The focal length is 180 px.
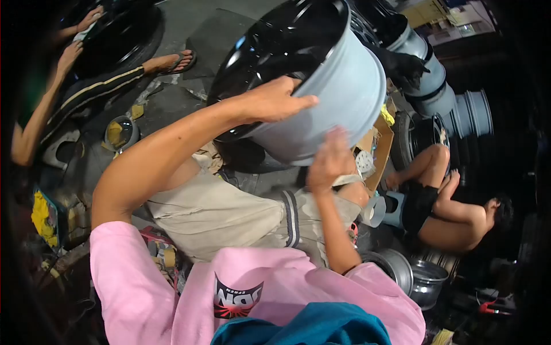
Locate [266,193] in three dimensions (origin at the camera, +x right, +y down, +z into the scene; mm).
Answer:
(-64, 62, 792)

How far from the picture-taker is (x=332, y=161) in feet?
1.27

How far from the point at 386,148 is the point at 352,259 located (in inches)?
32.56

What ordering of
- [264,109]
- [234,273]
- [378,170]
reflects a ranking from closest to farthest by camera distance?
[264,109], [234,273], [378,170]

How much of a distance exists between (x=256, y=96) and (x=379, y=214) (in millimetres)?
925

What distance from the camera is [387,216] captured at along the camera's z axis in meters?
0.99

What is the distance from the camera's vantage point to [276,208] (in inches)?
17.83

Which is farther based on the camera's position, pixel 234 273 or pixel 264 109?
pixel 234 273

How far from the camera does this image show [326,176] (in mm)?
396

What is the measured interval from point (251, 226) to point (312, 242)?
0.654 feet

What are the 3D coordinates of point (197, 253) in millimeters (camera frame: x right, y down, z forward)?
(-174, 156, 318)

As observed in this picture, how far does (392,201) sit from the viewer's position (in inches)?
44.65

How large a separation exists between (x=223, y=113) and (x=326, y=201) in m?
0.32

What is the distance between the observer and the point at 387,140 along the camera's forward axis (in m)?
0.94

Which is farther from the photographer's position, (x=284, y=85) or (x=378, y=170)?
(x=378, y=170)

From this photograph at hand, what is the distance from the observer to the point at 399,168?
3.382 feet

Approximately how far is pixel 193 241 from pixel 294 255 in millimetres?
234

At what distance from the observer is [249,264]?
0.30 meters

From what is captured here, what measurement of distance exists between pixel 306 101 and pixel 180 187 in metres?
0.24

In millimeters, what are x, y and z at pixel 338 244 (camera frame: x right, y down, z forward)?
(139, 156, 389)

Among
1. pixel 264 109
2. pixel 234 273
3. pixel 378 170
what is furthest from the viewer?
pixel 378 170

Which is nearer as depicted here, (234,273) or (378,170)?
(234,273)

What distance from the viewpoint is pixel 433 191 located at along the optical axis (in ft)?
2.13
